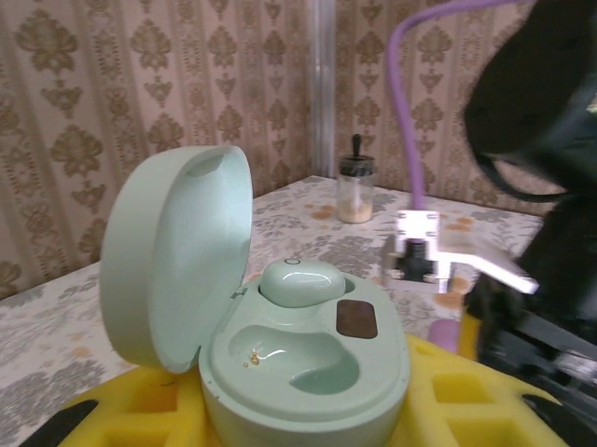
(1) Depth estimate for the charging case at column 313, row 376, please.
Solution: 0.066 m
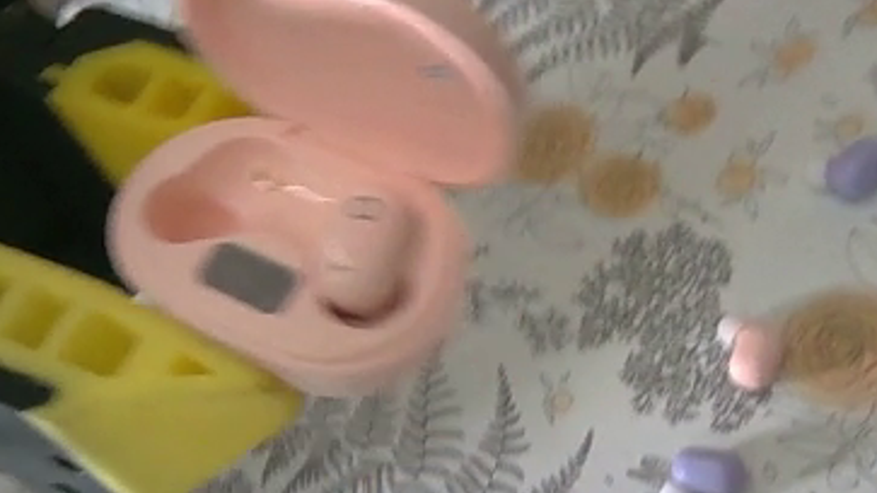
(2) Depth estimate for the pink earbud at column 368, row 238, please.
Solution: 0.140 m
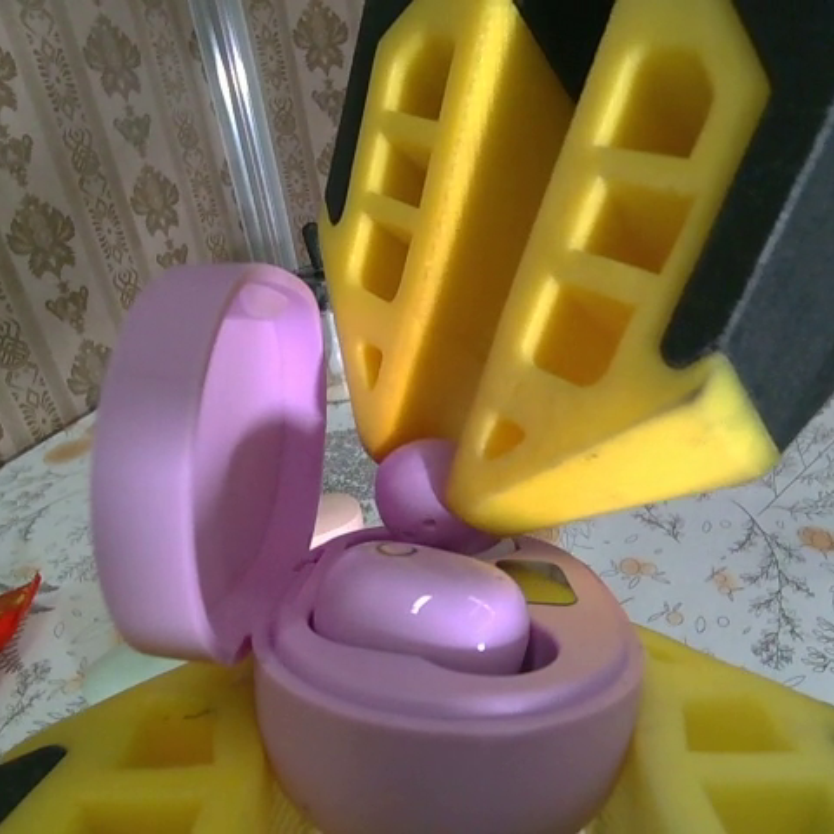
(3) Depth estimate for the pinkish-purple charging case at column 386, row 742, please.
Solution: 0.052 m
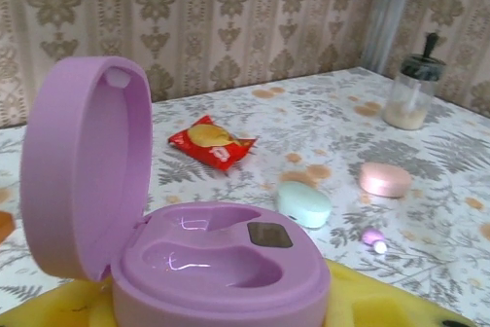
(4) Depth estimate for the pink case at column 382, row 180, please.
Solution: 0.436 m
